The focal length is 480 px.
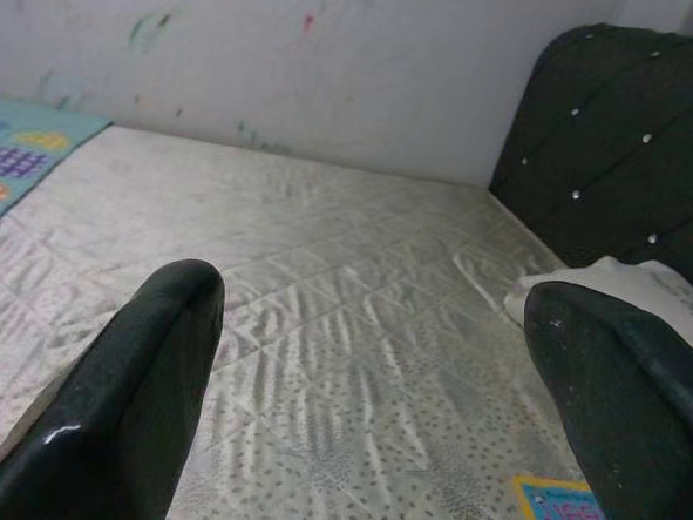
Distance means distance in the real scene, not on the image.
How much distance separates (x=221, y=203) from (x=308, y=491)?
73.9 cm

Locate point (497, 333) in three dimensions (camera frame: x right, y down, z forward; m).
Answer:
(0.281, 0.137, 0.891)

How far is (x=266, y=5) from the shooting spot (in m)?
1.329

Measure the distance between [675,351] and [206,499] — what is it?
513mm

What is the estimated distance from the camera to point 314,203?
48.35 inches

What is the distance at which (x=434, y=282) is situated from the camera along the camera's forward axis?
1.006 metres

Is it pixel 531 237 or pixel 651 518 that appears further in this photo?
pixel 531 237

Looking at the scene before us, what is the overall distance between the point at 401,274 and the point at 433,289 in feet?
0.239

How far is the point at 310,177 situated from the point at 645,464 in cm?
135.2

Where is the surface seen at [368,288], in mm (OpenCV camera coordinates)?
(42, 54, 922)

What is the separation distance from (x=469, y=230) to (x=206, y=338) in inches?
50.07

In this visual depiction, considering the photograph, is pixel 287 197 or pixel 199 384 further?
pixel 287 197

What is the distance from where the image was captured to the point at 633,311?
79 mm

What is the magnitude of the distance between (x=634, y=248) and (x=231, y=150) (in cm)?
109.1

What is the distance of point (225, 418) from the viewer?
57.8 centimetres

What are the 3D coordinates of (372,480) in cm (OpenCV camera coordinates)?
(3.0, 25.4, 54.9)

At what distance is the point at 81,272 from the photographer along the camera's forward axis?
765 millimetres

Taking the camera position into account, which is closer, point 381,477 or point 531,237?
point 381,477

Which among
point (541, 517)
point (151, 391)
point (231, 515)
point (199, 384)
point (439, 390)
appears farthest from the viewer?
point (439, 390)

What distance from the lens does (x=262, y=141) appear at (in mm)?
1500

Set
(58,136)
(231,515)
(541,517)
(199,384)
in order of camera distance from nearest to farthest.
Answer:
(199,384), (231,515), (541,517), (58,136)

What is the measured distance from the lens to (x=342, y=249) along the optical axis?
3.402 ft

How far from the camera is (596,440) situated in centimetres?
7.9
